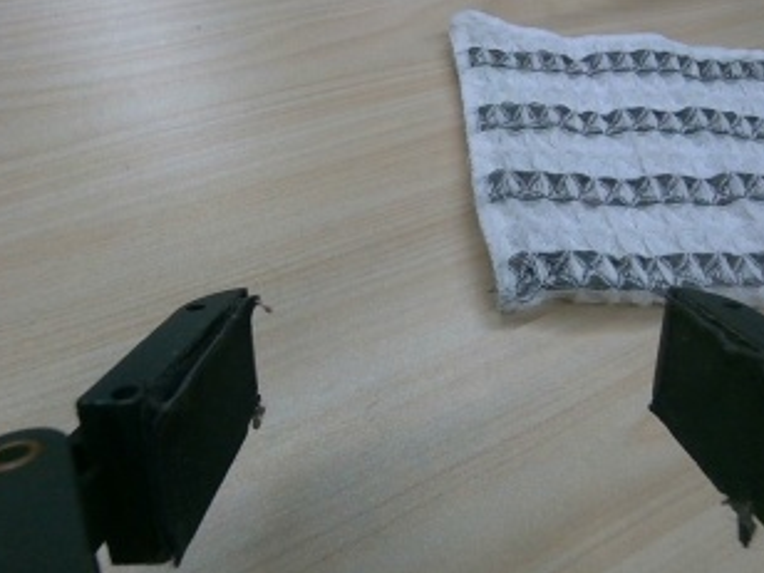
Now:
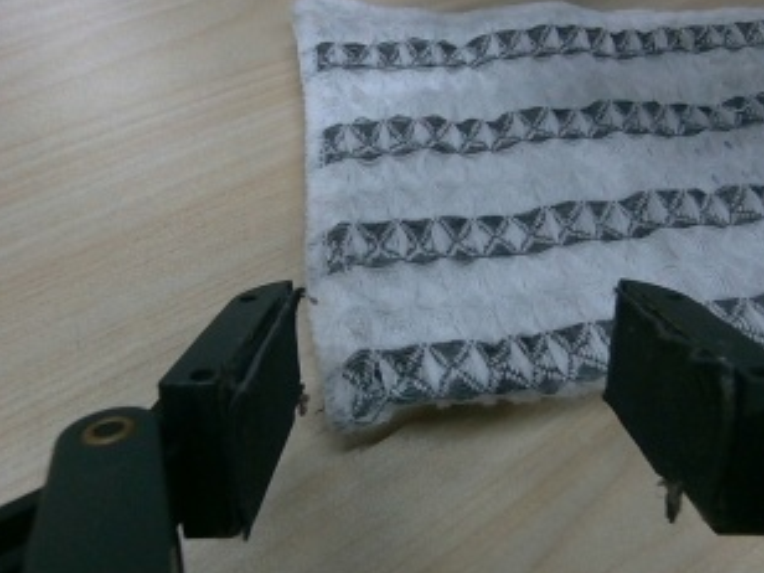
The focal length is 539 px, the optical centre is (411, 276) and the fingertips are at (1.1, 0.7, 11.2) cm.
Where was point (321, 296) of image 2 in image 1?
[487, 215]
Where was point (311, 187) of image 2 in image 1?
[472, 144]
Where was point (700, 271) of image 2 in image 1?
out of view
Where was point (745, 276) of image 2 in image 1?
out of view
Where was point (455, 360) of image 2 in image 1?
[591, 264]
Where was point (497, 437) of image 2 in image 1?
[618, 327]
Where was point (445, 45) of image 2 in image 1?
[565, 58]
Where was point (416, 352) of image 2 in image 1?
[563, 256]
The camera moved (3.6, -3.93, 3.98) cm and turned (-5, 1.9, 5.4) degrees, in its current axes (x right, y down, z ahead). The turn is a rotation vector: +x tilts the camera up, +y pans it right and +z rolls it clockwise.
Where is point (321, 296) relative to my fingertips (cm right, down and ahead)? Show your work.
Match in image 1: (487, 215)
Lens distortion: small
With the camera's turn undone = (487, 215) rotated by (5, -1.9, -5.4) degrees = (461, 161)
Shift in x = 461 - 321 = 140 px
Pixels from centre = 461 - 411 = 50 px
Depth = (focal length × move right - pixels from centre × move ahead) / shift = (539 × 3.6 - 50 × 3.98) / 140 = (1940.4 - 199) / 140 = 1741.4 / 140 = 12.4 cm
Right of the camera = (x - centre x) × depth / focal length = (321 - 411) × 12.4 / 539 = -2.1 cm
Down from the camera = (y - centre y) × depth / focal length = (296 - 276) × 12.4 / 539 = 0.5 cm
Offset = (right, down, depth) - fingertips = (-2.1, 0.5, 12.4) - (1.1, 0.7, 11.2) = (-3.2, -0.2, 1.2) cm
Between the fingers? maybe
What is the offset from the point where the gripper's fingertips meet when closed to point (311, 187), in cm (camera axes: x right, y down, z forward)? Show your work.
Match in image 1: (472, 144)
Lens distortion: small
With the camera's turn undone = (472, 144) rotated by (5, -1.9, -5.4) degrees = (440, 89)
Shift in x = 440 - 311 = 129 px
Pixels from centre = 440 - 411 = 29 px
Depth = (focal length × move right - pixels from centre × move ahead) / shift = (539 × 3.6 - 29 × 3.98) / 129 = (1940.4 - 115.42) / 129 = 1824.98 / 129 = 14.1 cm
Right of the camera = (x - centre x) × depth / focal length = (311 - 411) × 14.1 / 539 = -2.6 cm
Down from the camera = (y - centre y) × depth / focal length = (187 - 276) × 14.1 / 539 = -2.3 cm
Offset = (right, down, depth) - fingertips = (-2.6, -2.3, 14.1) - (1.1, 0.7, 11.2) = (-3.7, -3.0, 2.9) cm
Between the fingers? no
